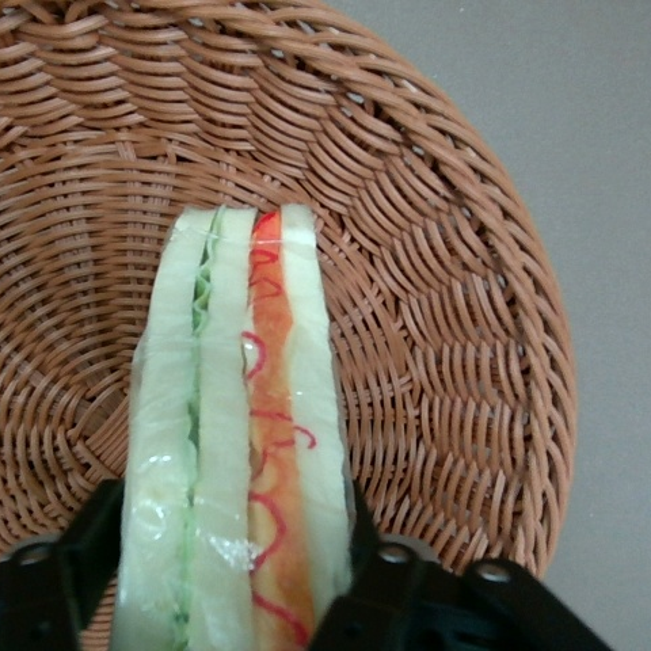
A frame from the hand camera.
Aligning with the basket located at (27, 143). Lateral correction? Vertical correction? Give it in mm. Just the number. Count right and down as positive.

-73, -113

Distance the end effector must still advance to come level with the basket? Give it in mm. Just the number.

37

